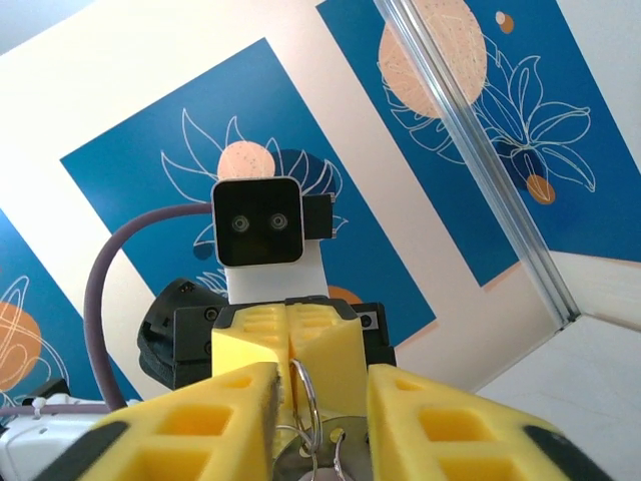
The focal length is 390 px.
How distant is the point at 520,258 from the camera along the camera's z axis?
30.90 inches

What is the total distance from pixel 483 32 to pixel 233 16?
0.42 m

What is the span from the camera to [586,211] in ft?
2.00

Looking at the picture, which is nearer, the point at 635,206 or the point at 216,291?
the point at 635,206

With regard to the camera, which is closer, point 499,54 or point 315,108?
point 499,54

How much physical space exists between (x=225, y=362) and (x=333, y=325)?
0.118 feet

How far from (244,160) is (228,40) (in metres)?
0.21

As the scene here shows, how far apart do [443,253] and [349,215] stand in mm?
200

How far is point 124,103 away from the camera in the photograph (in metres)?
0.67

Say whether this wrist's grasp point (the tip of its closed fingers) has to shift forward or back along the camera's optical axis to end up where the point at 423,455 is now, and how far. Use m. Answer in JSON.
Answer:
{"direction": "back", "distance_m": 0.037}

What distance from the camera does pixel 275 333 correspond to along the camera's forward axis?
4.88 inches

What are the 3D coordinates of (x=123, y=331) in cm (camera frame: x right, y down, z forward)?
(-34.5, 16.1, 69.3)

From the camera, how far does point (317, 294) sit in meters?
0.20

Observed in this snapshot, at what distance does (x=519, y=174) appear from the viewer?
70.7 centimetres

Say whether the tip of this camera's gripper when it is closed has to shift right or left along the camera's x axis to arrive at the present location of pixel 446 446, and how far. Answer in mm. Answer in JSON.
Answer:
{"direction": "right", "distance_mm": 18}

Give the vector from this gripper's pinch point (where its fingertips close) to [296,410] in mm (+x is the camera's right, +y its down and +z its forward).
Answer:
(-7, 10, 6)

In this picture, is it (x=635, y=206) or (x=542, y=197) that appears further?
(x=542, y=197)

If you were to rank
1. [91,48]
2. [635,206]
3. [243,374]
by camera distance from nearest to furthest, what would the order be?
[243,374], [635,206], [91,48]

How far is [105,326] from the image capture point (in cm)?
68.9

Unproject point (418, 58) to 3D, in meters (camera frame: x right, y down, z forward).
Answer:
(0.184, -0.335, 0.721)

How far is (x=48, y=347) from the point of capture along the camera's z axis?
67.7 cm

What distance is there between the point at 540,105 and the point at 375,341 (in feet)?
1.77

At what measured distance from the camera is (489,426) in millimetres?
64

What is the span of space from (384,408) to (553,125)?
0.63 metres

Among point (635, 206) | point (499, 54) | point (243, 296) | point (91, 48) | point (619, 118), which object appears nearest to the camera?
point (243, 296)

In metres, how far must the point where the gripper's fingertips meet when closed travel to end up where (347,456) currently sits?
0.04

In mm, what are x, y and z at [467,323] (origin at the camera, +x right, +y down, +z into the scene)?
(295, 164, 778)
